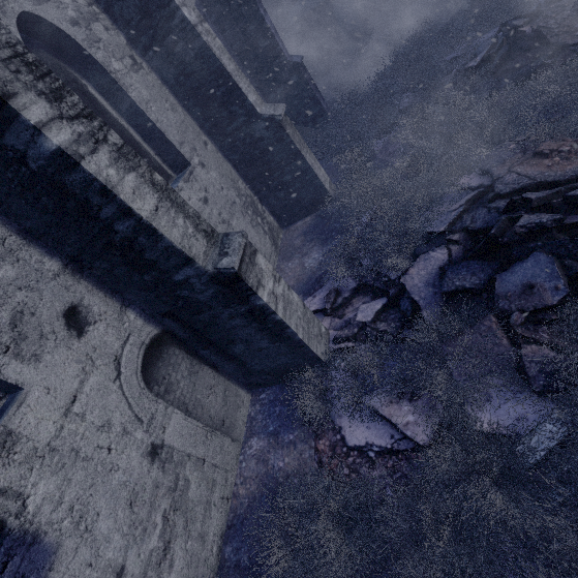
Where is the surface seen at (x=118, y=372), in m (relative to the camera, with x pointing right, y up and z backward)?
(-1.87, -0.92, -3.52)

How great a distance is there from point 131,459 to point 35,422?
101 cm

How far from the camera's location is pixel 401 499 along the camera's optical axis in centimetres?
292

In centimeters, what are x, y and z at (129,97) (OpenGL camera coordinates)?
(-252, 302, -514)

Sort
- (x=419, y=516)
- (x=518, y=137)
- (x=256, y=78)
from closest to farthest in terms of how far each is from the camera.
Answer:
(x=419, y=516), (x=518, y=137), (x=256, y=78)

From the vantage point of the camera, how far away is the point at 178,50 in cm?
562

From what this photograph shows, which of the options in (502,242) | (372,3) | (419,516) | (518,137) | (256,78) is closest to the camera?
(419,516)

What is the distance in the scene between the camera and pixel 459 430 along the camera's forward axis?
2987 mm

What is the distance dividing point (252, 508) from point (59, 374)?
8.88 ft

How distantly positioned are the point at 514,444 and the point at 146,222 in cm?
371

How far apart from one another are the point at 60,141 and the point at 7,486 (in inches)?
108

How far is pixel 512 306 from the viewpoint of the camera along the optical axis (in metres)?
3.25

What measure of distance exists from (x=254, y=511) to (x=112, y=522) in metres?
1.63

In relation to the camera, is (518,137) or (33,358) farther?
(518,137)

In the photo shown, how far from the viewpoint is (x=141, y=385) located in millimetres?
3690

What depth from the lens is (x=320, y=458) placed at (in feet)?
12.7

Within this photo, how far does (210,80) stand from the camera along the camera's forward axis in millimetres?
5928

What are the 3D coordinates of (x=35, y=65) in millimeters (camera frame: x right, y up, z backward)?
(-2037, 1792, -2572)

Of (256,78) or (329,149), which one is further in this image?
(256,78)

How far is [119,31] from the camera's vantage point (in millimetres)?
5419

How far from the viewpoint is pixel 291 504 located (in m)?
3.44

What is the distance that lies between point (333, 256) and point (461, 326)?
101 inches

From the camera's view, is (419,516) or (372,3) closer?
(419,516)
